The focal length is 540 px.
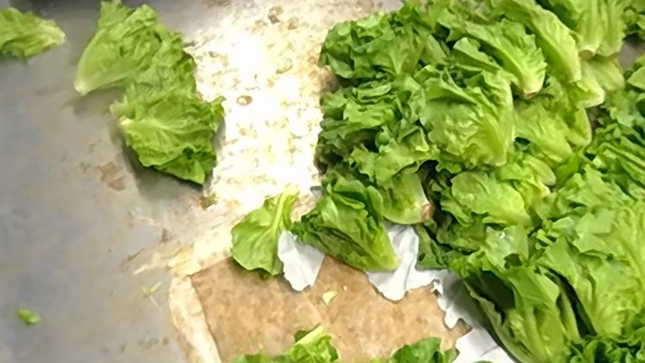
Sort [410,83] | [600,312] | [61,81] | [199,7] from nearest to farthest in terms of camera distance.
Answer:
[600,312] → [410,83] → [61,81] → [199,7]

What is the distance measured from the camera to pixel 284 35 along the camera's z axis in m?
0.64

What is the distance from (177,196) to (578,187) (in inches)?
14.33

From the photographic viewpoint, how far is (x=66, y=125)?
554 millimetres

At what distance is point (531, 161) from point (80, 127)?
44.5 cm

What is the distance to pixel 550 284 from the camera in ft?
1.39

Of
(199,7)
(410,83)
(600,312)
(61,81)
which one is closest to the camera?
(600,312)

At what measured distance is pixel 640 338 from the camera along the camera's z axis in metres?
0.41

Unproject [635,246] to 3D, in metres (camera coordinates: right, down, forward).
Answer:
(0.254, 0.053, 0.443)

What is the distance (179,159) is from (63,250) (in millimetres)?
130

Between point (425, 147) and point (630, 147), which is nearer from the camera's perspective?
point (425, 147)

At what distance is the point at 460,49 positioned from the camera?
18.68 inches

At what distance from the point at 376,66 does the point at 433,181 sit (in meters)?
0.14

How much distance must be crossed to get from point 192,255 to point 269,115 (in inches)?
6.74

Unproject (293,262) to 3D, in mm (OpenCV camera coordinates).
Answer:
(-25, 69, 467)

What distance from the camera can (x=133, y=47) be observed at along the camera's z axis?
568 mm

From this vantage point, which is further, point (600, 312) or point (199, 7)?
point (199, 7)

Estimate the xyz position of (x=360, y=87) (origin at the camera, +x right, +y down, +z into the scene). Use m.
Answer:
(0.037, -0.093, 0.536)

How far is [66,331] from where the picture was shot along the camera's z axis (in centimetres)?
44.6

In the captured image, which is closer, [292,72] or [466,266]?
[466,266]

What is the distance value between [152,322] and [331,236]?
16.4 cm

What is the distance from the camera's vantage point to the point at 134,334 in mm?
444

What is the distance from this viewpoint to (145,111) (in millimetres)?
528
